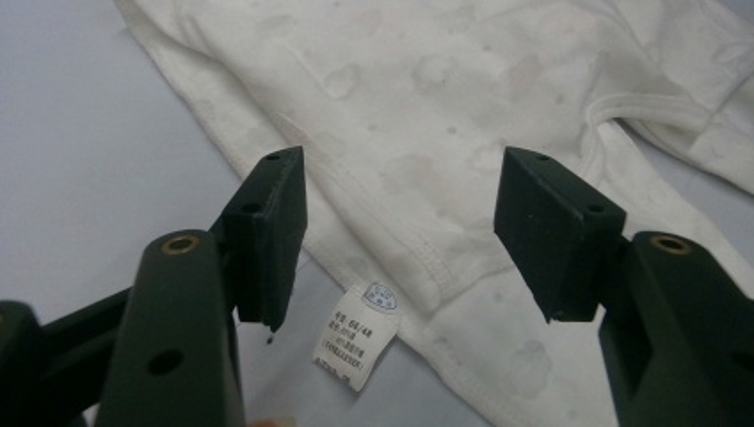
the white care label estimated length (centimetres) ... 3
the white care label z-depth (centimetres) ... 13
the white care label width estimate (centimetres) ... 2
